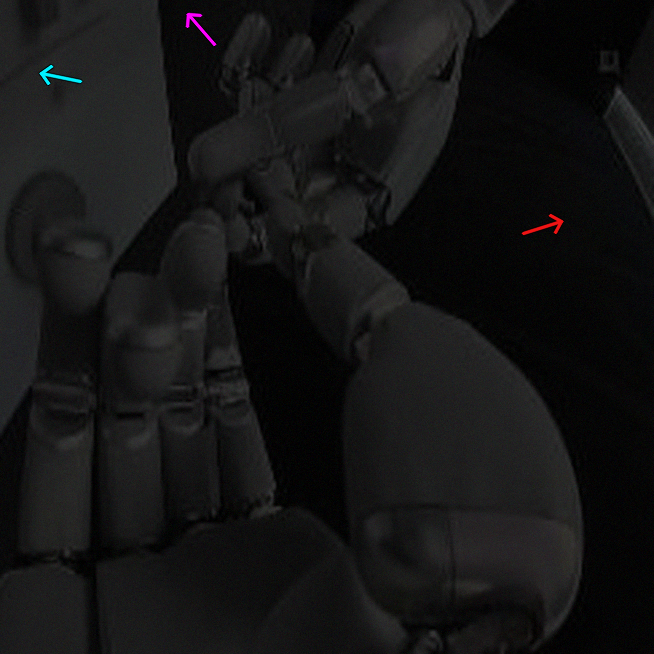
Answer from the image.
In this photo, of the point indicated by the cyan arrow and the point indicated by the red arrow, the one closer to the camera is the point indicated by the cyan arrow.
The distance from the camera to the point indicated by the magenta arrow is 249 millimetres.
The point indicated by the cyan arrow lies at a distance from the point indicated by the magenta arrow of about 162 millimetres.
